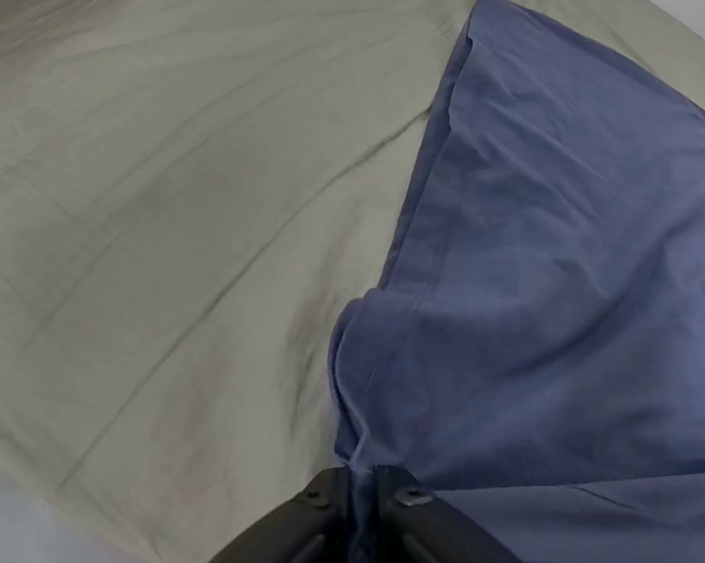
Quick sanity check: the cloth at (x=606, y=271) more than 10 inches out from the camera? True or false?
Answer: false
What's the range from the camera to the point at (x=410, y=393)? [inches] Round it.
Answer: 6 inches.
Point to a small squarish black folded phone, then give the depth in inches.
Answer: I'd need a view that shows the small squarish black folded phone, and this one doesn't.
